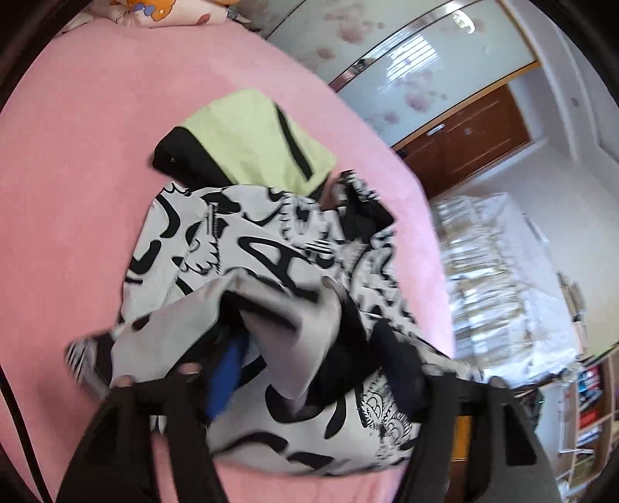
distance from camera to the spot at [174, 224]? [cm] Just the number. 24.1
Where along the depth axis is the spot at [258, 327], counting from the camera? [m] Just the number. 0.093
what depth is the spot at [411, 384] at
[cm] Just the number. 6.8
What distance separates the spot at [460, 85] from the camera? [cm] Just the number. 127.0
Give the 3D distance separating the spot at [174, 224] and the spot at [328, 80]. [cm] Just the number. 196.1
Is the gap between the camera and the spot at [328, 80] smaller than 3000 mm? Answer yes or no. yes
